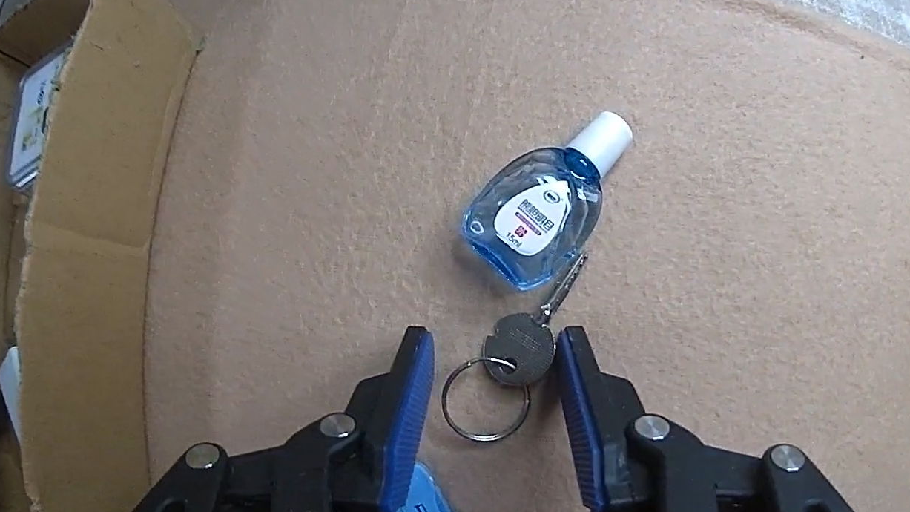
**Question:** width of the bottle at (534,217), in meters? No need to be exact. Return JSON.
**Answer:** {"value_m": 0.03}

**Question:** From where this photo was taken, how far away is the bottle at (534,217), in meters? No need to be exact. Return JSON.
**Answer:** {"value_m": 0.12}

